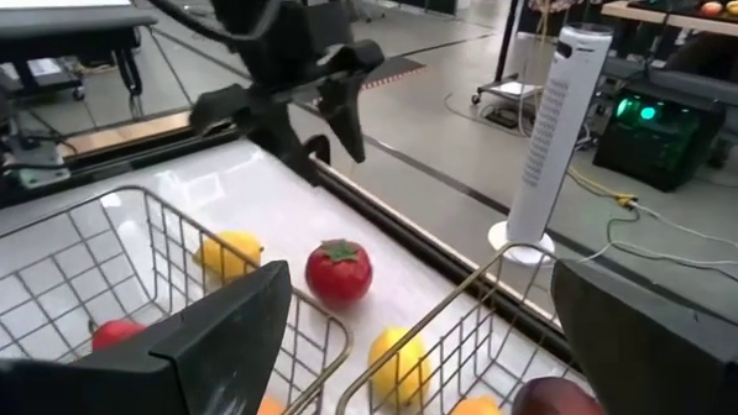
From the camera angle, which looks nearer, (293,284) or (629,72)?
(293,284)

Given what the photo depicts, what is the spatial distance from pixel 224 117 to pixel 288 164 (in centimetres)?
7.1

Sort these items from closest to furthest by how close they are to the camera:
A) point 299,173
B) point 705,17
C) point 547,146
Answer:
point 299,173 < point 547,146 < point 705,17

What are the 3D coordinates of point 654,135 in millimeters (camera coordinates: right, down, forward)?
(1607, -407, 2195)

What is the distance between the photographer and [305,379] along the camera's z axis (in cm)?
36.6

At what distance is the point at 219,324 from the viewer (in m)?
0.07

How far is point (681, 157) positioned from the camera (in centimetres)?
211.9

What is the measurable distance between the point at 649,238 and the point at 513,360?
191.6 cm

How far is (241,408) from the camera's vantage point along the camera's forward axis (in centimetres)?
8.1

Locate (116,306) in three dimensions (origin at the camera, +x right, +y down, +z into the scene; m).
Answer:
(-0.266, 0.105, 0.432)

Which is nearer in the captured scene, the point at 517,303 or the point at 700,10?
the point at 517,303

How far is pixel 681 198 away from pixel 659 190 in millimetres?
112

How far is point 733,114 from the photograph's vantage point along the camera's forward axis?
7.240 ft

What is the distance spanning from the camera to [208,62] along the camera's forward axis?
375.8cm

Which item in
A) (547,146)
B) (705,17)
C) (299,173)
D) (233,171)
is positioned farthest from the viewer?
(705,17)

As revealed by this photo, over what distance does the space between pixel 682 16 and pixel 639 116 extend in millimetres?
526

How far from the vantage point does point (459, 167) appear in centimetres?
238.8

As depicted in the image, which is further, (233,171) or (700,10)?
(700,10)

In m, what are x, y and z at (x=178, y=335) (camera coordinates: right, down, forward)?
(-0.031, 0.021, 0.067)

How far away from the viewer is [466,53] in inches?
169.75

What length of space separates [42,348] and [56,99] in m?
3.34

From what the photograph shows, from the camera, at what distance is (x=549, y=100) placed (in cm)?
141.6

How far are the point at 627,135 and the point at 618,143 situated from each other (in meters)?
0.07
